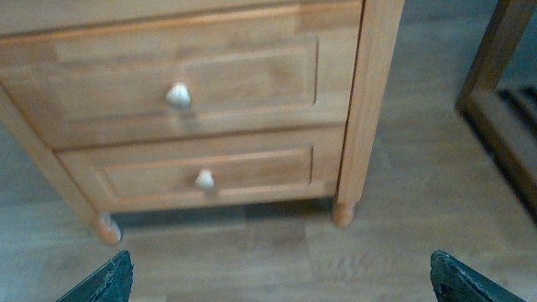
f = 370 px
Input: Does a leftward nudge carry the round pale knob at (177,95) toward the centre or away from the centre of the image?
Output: away from the centre
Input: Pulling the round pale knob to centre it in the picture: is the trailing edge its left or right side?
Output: left
